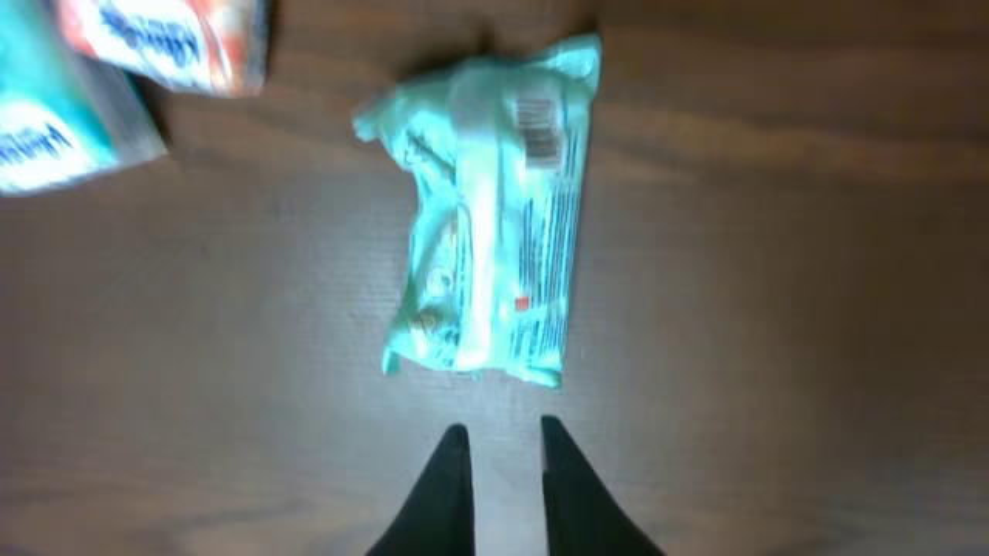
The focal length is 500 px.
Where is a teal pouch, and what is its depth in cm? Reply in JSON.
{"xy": [479, 125], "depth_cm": 15.0}
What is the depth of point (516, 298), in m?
0.174
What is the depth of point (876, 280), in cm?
19.7
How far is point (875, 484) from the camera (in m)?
0.239
